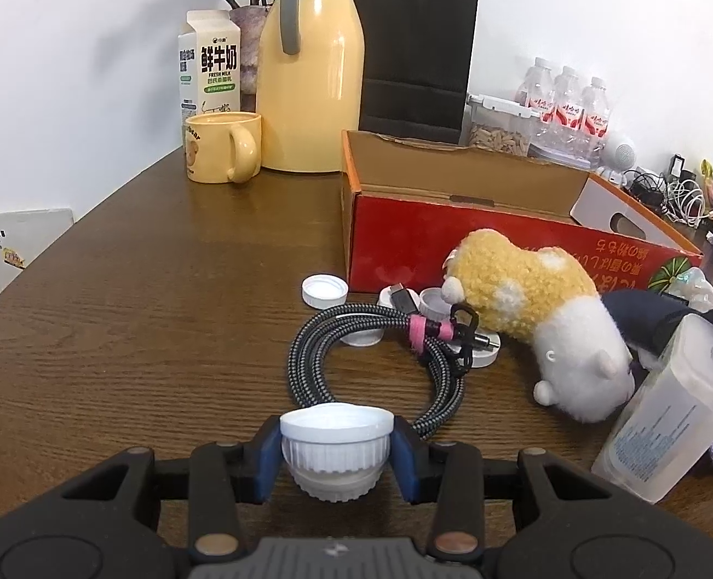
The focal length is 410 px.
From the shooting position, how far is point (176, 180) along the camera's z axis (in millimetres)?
470

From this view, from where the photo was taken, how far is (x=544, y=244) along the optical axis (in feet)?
0.86

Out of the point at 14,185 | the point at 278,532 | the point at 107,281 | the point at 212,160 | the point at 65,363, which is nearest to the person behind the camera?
the point at 278,532

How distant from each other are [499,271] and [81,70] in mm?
883

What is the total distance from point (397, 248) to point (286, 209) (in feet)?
0.59

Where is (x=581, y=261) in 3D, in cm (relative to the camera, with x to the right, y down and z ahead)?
(16.9, -2.4, 27.4)

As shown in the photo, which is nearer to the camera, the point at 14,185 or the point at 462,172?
the point at 462,172

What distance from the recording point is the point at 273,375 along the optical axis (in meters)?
0.21

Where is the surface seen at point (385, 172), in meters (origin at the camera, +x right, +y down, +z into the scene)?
(0.034, -0.136, 0.461)

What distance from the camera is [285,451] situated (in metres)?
0.12

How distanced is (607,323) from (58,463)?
29.4cm

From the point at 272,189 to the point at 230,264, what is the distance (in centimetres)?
17.9

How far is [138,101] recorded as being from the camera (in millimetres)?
670

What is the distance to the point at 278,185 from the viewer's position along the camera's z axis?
1.525 ft

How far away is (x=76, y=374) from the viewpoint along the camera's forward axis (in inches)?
7.48

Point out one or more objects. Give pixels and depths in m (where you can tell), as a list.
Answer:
- white plastic case [670, 419]: 0.127 m
- wooden table [122, 342]: 0.217 m
- yellow-and-white plush toy [533, 310]: 0.221 m
- yellow thermos [308, 80]: 0.446 m
- coiled braided cable [374, 364]

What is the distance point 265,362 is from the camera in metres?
0.22

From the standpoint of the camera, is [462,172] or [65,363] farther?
[462,172]
